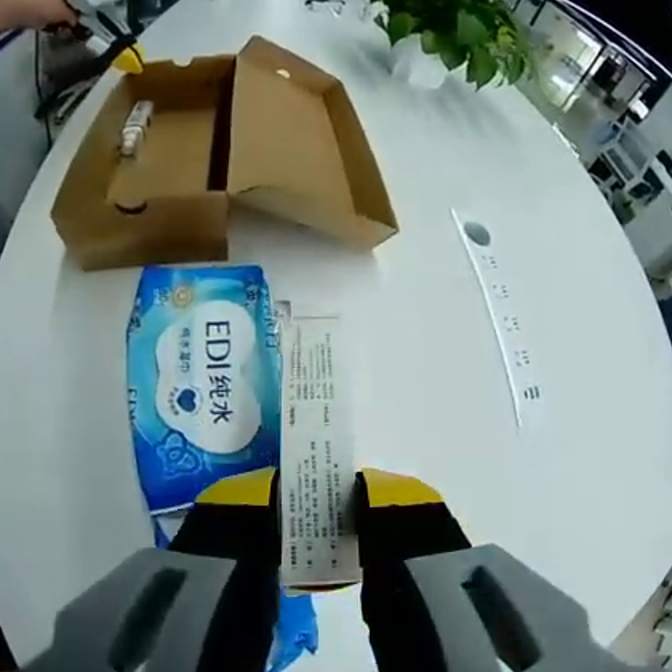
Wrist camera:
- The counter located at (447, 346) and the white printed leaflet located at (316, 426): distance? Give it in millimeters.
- ~239 mm.
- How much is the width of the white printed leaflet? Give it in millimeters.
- ~25 mm.
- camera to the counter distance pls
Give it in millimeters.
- ~317 mm.
